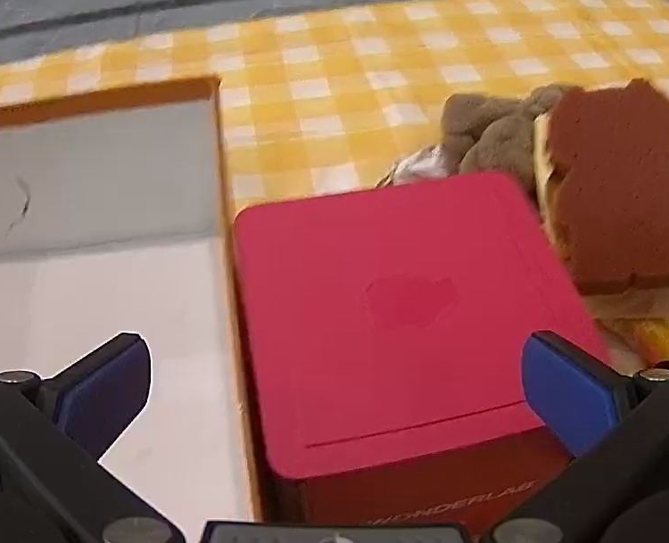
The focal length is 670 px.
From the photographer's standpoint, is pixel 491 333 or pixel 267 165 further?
pixel 267 165

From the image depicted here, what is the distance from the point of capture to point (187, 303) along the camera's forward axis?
363 mm

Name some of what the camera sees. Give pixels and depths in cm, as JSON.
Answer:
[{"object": "plush", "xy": [489, 127], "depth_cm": 37.0}, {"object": "open orange box", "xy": [45, 230], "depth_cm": 37.2}, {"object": "sponge", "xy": [618, 185], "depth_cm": 31.3}, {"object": "closed red box", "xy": [404, 310], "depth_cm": 22.4}]

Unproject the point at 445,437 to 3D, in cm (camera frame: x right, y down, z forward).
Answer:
(3.3, 5.0, 19.4)

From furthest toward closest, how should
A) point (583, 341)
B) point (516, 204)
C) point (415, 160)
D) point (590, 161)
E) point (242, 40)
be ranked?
point (242, 40)
point (415, 160)
point (590, 161)
point (516, 204)
point (583, 341)

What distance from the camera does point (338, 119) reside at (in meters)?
0.470

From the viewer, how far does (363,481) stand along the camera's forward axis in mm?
196

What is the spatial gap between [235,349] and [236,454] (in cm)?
11.3

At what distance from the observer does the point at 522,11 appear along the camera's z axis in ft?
1.913

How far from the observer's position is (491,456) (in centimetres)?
20.3

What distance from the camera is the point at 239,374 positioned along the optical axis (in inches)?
8.22

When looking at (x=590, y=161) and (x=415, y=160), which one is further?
(x=415, y=160)

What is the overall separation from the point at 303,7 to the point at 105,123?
1177 mm

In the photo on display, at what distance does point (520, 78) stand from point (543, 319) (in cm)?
34.1

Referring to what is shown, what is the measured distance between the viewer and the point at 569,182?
1.066 ft

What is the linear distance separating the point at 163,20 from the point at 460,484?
1.370 meters

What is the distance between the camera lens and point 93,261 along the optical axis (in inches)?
15.06

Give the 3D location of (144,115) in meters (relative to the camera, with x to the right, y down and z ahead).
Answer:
(-0.098, -0.079, 0.327)
